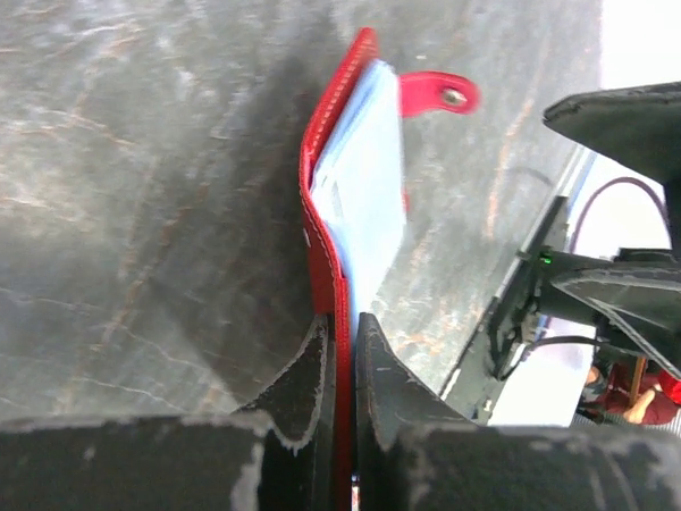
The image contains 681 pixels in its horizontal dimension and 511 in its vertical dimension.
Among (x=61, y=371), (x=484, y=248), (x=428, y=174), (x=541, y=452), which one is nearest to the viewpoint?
(x=541, y=452)

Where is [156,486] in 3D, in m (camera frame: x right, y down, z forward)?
(-0.012, 0.015, 0.031)

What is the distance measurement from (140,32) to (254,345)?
0.11 metres

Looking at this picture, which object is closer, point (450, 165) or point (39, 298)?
point (39, 298)

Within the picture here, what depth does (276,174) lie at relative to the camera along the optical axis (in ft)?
0.58

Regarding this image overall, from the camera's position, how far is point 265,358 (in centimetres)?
19.2

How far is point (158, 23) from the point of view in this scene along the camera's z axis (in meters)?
0.13

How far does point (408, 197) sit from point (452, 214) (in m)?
0.06

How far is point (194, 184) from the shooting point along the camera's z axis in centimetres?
15.1

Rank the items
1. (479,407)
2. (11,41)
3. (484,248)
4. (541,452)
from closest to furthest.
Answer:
(541,452) < (11,41) < (484,248) < (479,407)

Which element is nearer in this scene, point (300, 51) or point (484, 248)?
point (300, 51)

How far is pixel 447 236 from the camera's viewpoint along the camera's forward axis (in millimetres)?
307

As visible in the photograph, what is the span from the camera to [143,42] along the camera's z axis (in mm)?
130

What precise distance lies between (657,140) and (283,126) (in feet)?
0.45

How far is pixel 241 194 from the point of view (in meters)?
0.17

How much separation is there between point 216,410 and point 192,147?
0.303ft

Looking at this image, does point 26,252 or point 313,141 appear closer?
point 26,252

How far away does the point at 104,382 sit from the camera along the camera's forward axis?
139mm

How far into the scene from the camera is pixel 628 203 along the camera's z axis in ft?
2.28

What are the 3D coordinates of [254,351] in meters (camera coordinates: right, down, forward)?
(-0.032, 0.036, 0.186)

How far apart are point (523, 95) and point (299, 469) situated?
38.1 cm

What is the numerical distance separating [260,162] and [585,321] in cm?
37.5

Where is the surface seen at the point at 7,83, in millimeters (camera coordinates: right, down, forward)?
(-72, -37, 108)
